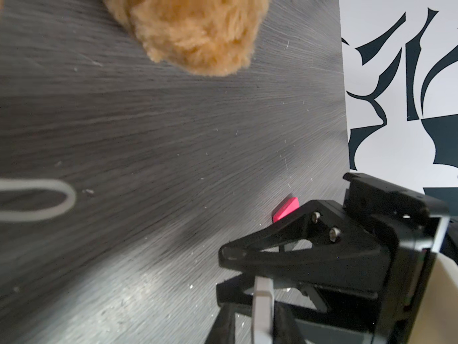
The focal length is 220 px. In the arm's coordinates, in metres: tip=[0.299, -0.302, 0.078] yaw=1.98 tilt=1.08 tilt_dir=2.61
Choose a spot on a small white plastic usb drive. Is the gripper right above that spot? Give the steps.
Small white plastic usb drive: pixel (261, 321)
Going straight down, the gripper lands at: (161, 289)
Offset right in the image ≈ -0.009 m (as if seen from straight overhead; perspective puts the point's pixel right of the landing spot)
Offset up in the image ≈ 0.005 m (as if seen from straight overhead; perspective puts the point's pixel below the landing spot)
Image right, in the arm's axes = (cos(yaw), sin(yaw)) = (cos(1.98), sin(1.98)) = (-0.398, 0.917)
Image up, in the arm's axes = (-sin(yaw), cos(yaw)) = (-0.917, -0.398)
Move = offset right × image right + offset up × image up = -0.009 × (-0.398, 0.917) + 0.005 × (-0.917, -0.398) = (-0.001, -0.010) m
Target = tip + move = (0.299, -0.302) + (-0.001, -0.010) = (0.298, -0.312) m
Distance to move = √((-0.001)² + (-0.010)²) = 0.010 m
Lined up (within 0.02 m)? 0.010 < 0.02, so yes
